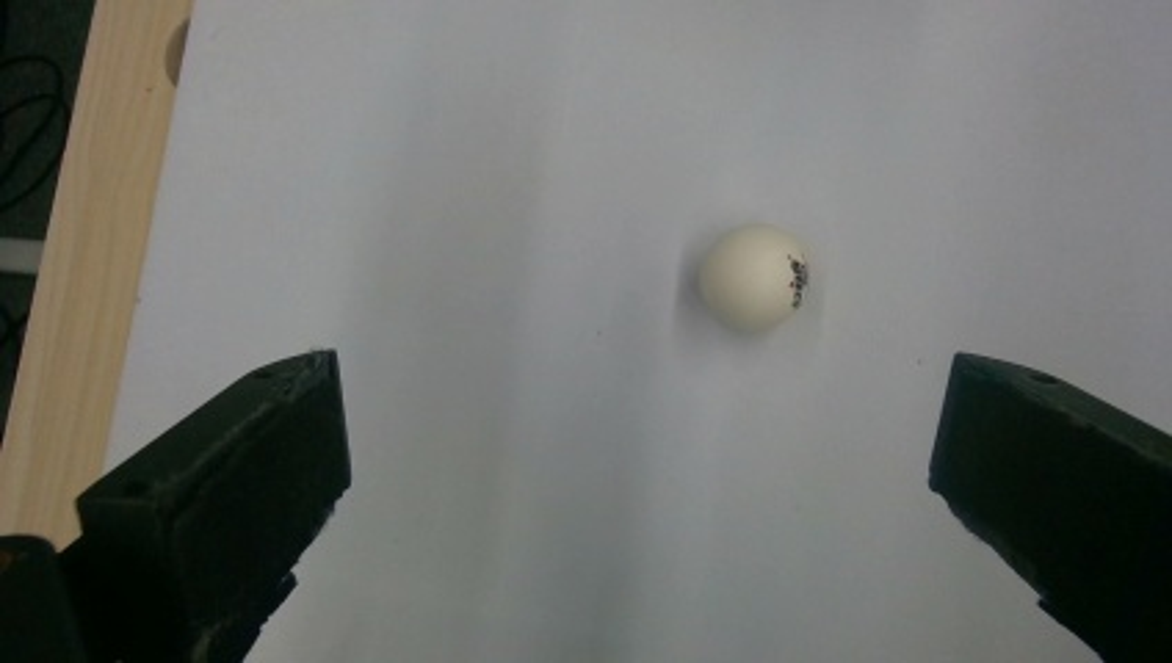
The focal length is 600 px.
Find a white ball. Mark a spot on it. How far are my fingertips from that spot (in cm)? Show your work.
Where the fingertips would meet: at (637, 371), depth ≈ 11.4 cm
White ball: at (755, 274), depth ≈ 21.1 cm
Forward = object depth - fingertip depth = 21.1 - 11.4 = 9.7 cm
Right of the fingertips ≈ 5.0 cm
Down from the fingertips ≈ -2.8 cm
Total distance = √(forward² + right² + down²) = √(9.7² + 5.0² + (-2.8)²) = 11.3 cm
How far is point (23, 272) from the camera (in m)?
1.234
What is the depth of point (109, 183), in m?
0.349
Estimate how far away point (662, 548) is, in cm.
24.4
